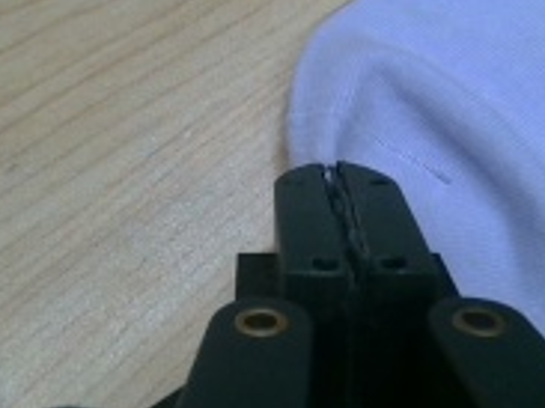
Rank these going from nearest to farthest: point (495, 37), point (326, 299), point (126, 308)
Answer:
1. point (326, 299)
2. point (126, 308)
3. point (495, 37)

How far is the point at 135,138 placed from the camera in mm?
121

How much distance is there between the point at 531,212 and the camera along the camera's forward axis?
0.402ft

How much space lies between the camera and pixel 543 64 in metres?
0.135

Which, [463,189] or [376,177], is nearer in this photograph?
[376,177]

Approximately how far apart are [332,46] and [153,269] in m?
0.057

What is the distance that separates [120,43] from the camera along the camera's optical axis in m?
0.128

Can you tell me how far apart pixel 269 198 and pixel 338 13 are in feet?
0.144

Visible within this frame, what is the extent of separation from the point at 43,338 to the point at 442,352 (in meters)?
0.069

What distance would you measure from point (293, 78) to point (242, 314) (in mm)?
69

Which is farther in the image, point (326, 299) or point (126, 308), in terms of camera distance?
point (126, 308)

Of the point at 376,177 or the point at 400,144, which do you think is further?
the point at 400,144

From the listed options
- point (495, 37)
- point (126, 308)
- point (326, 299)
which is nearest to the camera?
point (326, 299)

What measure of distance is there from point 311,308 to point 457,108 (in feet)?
0.218

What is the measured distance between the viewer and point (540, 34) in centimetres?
13.8

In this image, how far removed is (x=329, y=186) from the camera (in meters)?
0.095

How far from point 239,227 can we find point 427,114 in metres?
0.043

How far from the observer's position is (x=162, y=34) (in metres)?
0.129

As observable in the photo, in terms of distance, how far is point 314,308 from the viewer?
0.250 ft

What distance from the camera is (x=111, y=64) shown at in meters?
0.126

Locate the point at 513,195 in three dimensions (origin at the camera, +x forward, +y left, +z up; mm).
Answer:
(123, -46, 2)

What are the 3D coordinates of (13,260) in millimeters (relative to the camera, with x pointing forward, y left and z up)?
(111, 45, -10)

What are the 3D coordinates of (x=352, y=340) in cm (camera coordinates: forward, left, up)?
(7.7, -0.9, -1.6)
